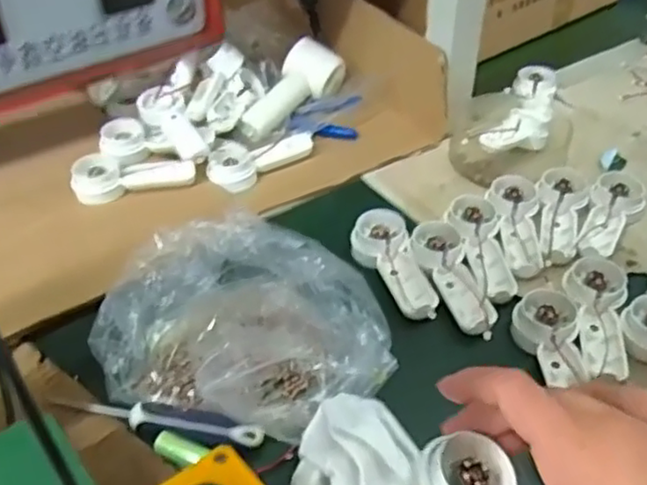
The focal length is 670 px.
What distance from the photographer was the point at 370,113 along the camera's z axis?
74.6 centimetres

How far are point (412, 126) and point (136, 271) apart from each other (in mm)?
355

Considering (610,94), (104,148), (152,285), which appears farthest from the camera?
(610,94)

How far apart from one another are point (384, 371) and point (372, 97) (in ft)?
1.315

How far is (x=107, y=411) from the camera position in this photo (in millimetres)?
458

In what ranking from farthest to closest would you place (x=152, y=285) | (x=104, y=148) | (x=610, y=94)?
(x=610, y=94) → (x=104, y=148) → (x=152, y=285)

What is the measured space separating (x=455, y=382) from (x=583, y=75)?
63.0 centimetres

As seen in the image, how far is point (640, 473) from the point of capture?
26.2 cm

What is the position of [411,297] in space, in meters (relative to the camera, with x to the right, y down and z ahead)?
(0.069, 0.043, 0.526)

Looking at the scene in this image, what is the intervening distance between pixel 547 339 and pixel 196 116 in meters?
0.396

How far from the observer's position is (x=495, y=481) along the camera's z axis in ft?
1.077

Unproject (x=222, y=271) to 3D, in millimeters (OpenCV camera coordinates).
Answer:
(-80, 23, 534)

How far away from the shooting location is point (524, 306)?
50.7cm

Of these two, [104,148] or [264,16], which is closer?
[104,148]

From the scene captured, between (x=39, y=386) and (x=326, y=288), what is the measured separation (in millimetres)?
222

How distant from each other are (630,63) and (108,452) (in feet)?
2.527

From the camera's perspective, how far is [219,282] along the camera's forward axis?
1.754ft

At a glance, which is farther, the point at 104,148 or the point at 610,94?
the point at 610,94

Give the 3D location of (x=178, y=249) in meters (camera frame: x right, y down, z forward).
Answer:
(-0.116, 0.006, 0.537)

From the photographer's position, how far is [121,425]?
1.481 ft

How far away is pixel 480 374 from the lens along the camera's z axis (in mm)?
307

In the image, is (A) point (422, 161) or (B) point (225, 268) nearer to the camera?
(B) point (225, 268)

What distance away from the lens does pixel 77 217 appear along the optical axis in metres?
0.591
